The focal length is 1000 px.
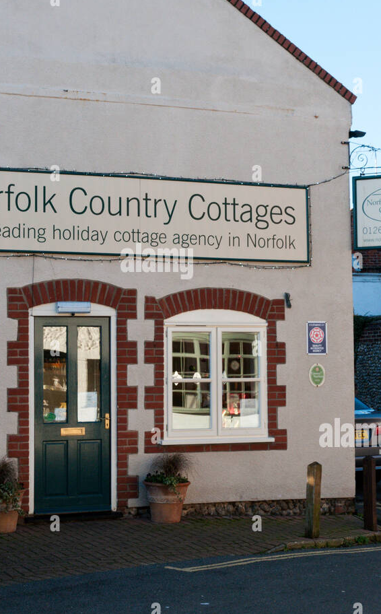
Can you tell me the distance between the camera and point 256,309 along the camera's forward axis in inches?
532

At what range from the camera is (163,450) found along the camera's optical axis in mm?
13000

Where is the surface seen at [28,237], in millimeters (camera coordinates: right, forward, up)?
(-2015, 12358, 867)

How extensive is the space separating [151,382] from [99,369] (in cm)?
70

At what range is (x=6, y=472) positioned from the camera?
464 inches

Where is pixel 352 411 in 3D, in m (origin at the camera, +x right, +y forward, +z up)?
(2.28, 14.20, -1.48)

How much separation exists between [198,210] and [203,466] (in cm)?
338

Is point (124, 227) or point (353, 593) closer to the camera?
point (353, 593)

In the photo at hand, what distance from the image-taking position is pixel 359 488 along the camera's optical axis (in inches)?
665

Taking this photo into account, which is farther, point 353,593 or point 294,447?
point 294,447

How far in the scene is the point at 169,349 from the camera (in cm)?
1311

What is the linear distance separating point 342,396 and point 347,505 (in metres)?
1.51

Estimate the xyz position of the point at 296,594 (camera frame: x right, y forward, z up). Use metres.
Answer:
(0.92, 8.77, -2.51)

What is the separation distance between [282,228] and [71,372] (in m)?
3.56

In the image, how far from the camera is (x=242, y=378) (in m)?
13.6

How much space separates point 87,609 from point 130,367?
4858 mm

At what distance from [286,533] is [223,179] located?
15.4ft

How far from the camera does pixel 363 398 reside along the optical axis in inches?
1097

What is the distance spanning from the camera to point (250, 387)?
13.6 meters

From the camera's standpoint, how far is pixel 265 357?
13.6 metres

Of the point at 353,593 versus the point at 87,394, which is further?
the point at 87,394
